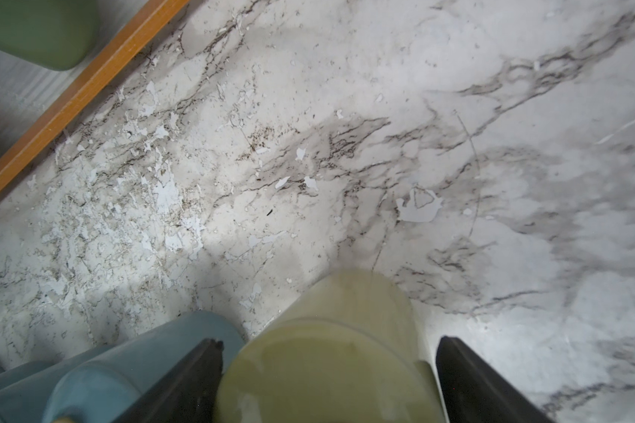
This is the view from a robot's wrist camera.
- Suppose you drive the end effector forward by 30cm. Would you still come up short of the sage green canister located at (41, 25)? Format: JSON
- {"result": false}
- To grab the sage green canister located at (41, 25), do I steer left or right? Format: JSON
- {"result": "left"}
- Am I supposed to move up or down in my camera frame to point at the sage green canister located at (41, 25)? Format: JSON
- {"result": "up"}
